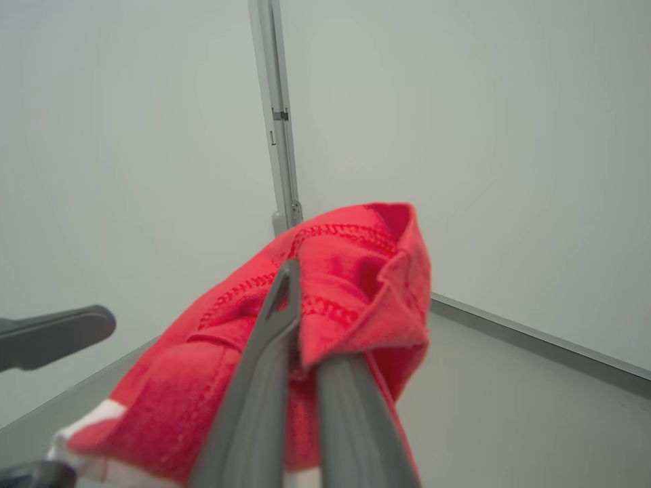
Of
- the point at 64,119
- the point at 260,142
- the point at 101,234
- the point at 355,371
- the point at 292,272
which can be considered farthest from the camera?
the point at 260,142

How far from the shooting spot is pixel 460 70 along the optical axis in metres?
0.625

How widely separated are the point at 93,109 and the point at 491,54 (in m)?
0.691

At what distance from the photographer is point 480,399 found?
2.247ft

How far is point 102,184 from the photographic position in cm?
58.0

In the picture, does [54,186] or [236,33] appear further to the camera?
[236,33]

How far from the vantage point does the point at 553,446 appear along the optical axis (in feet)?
1.963

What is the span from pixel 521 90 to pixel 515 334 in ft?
1.800

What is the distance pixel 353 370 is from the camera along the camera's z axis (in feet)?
0.227

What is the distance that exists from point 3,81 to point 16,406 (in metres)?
0.597

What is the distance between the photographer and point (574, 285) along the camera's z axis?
656 millimetres

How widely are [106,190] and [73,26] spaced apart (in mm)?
273

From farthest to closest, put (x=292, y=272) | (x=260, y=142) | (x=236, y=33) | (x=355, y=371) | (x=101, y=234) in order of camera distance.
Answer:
(x=260, y=142), (x=236, y=33), (x=101, y=234), (x=292, y=272), (x=355, y=371)

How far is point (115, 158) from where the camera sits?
585 mm

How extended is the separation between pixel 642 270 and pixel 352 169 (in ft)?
1.898

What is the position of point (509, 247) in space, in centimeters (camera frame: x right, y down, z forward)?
(36.5, 0.8, 70.2)

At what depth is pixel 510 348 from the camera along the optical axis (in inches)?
31.44

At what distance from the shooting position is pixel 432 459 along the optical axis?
58.8 centimetres

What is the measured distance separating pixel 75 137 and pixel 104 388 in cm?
50.9

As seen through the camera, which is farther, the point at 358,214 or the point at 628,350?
the point at 628,350

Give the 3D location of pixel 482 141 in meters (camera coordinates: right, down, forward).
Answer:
(0.292, -0.191, 0.653)

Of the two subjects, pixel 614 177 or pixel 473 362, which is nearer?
pixel 614 177

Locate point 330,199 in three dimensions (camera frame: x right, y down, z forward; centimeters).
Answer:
(1.3, -12.5, 94.7)
